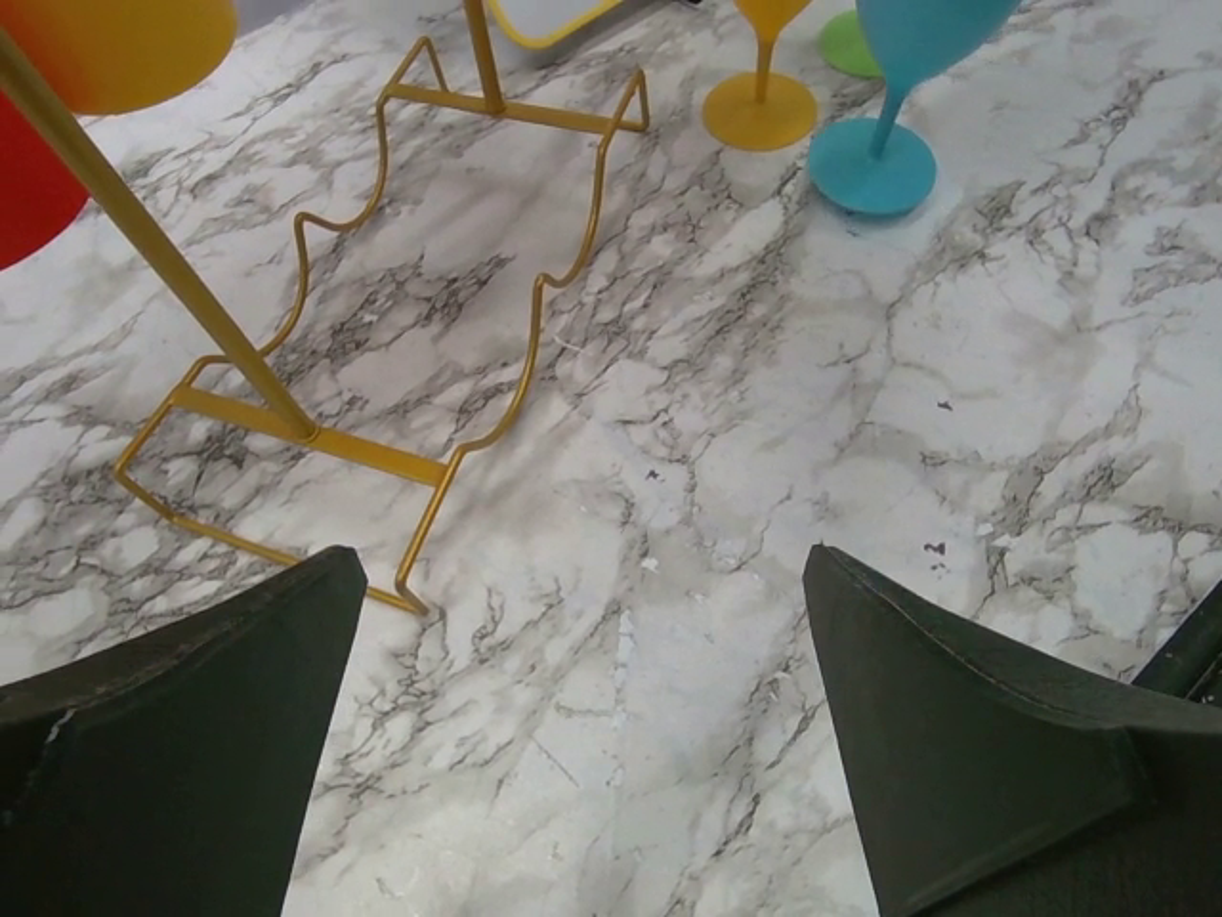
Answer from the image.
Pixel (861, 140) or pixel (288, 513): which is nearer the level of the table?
Pixel (288, 513)

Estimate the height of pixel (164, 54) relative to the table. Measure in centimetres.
~18.8 centimeters

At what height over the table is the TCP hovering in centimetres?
~19.6 centimeters

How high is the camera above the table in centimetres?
~33.6 centimeters

